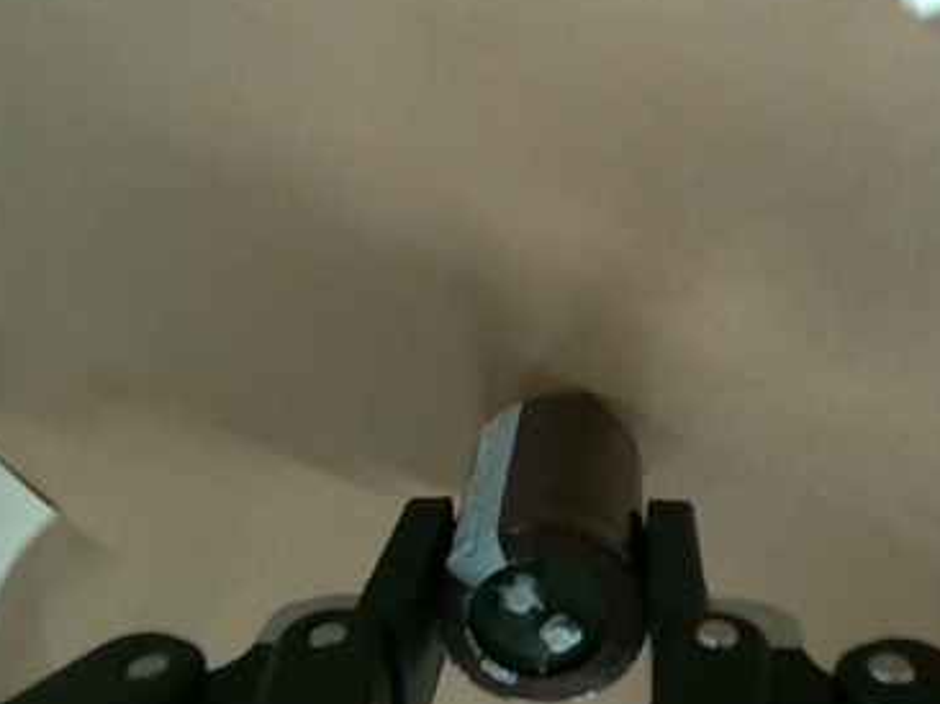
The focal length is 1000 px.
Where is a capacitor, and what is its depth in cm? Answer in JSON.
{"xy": [543, 543], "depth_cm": 13.7}
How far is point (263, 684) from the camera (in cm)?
10.9
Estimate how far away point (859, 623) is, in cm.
19.2
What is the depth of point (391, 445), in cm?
18.3
